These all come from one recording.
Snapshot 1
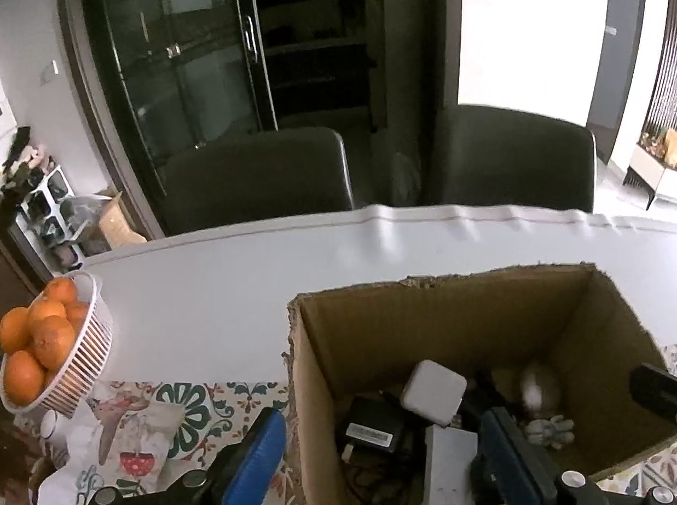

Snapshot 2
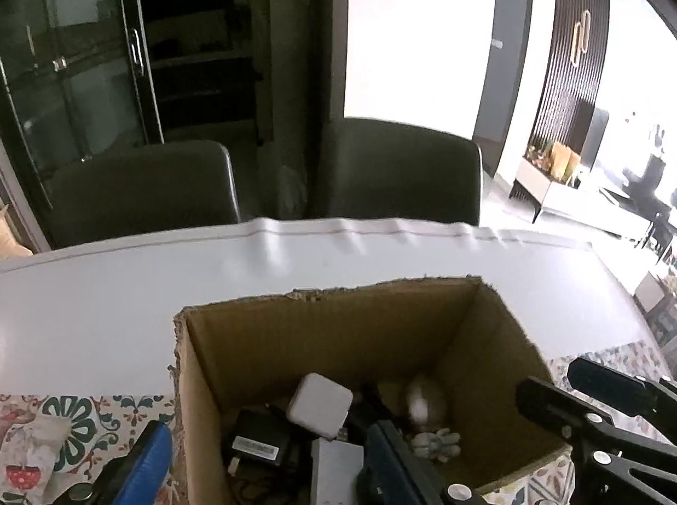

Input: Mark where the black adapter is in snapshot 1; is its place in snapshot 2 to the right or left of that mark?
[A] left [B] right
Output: A
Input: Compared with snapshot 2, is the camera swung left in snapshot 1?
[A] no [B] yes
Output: B
